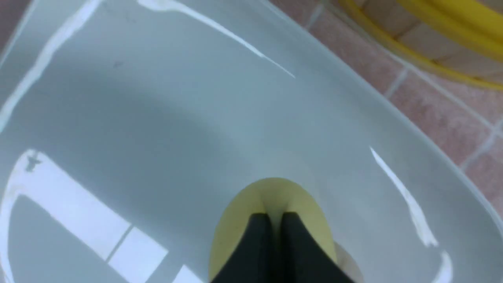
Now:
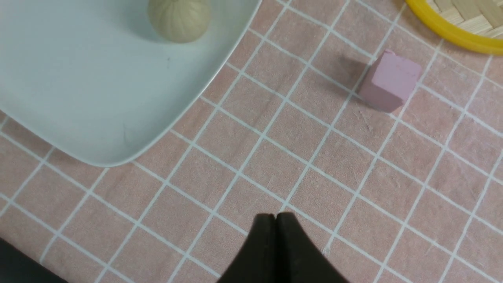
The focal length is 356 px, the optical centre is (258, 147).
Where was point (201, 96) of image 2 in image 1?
out of view
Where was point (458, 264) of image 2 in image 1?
out of view
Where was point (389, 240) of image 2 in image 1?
out of view
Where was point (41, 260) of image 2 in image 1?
out of view
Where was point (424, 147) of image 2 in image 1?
out of view
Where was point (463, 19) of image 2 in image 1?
out of view
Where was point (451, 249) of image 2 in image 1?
out of view
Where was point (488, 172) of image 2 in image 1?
out of view
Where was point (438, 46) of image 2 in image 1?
out of view
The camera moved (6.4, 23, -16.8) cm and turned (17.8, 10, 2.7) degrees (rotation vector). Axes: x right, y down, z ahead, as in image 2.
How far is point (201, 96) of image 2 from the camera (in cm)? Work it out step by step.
Match in image 1: out of view, so can't triangulate
Depth by eye ≈ 32.8 cm
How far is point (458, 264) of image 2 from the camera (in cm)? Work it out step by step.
Match in image 1: out of view, so can't triangulate
Depth by eye ≈ 30.9 cm
